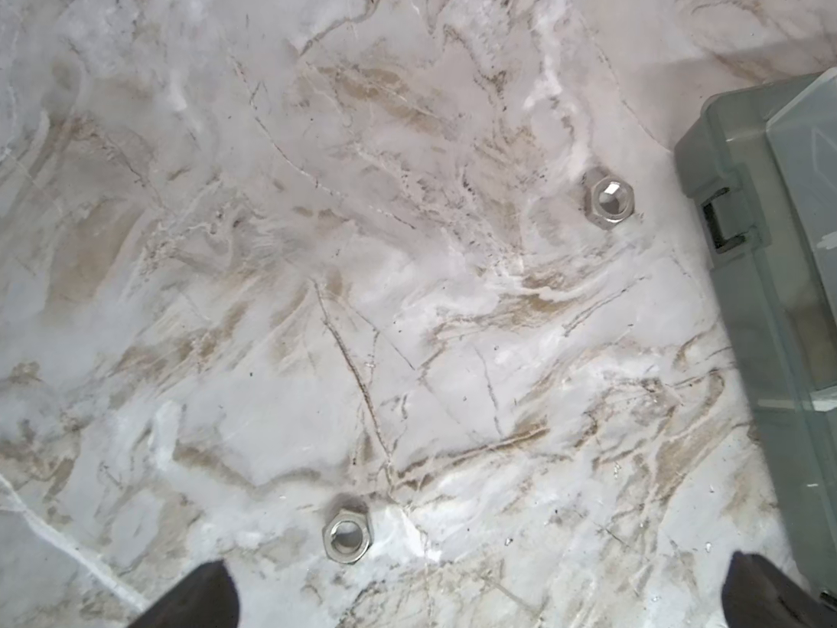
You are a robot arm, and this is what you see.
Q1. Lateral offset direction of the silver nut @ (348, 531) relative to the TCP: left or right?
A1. left

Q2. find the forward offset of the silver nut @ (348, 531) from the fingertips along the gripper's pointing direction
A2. about 11.6 cm

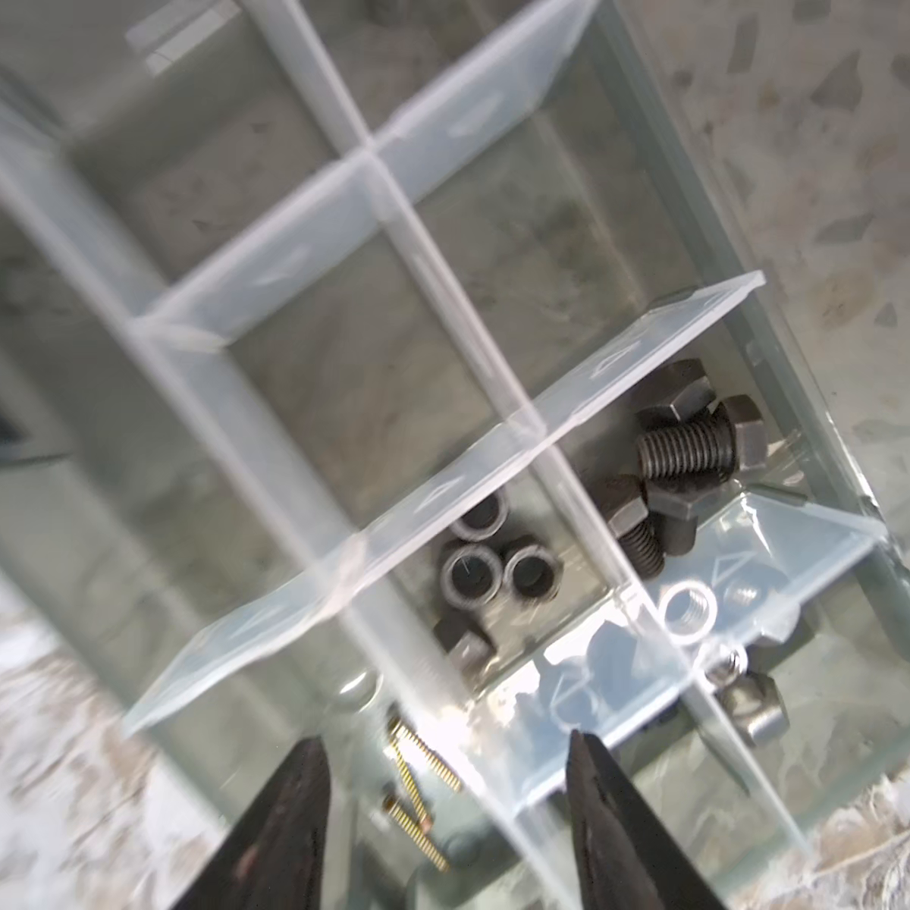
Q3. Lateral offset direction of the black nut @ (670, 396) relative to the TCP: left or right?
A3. right

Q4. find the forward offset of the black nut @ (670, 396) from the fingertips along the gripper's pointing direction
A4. about 9.1 cm

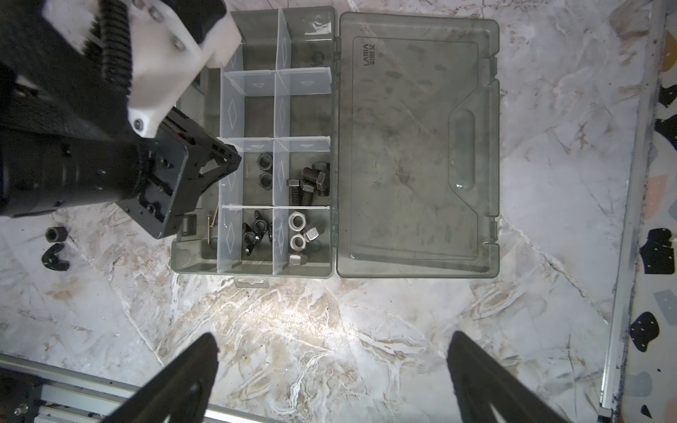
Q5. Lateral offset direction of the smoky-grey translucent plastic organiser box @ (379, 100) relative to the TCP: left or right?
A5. right

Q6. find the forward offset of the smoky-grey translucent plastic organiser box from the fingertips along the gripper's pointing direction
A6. about 28.4 cm

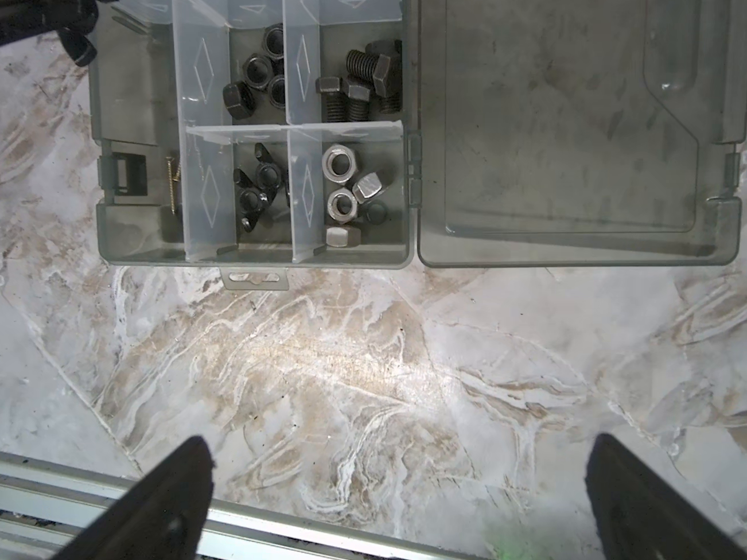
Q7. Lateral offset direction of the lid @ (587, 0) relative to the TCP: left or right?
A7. right

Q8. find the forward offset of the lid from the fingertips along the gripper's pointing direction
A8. about 22.2 cm

